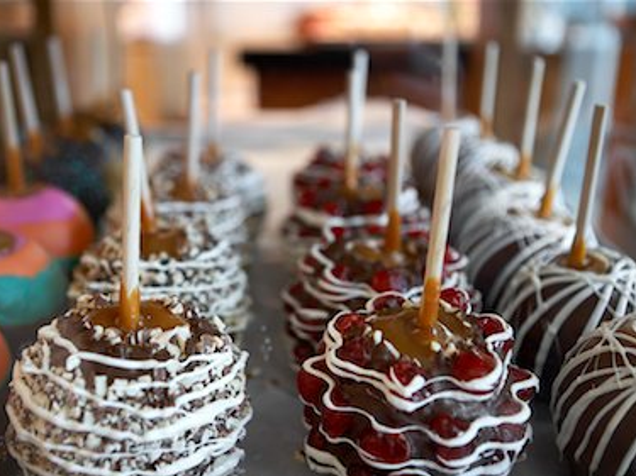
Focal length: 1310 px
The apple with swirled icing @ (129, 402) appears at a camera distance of 47.0 cm.
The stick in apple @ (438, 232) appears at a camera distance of 48.5 cm.
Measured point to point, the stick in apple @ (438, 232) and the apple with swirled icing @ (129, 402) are 12.9 cm apart.
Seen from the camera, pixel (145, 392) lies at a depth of 47.2 cm.
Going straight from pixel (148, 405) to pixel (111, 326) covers 3.9 cm.
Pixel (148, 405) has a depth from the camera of 47.1 cm.
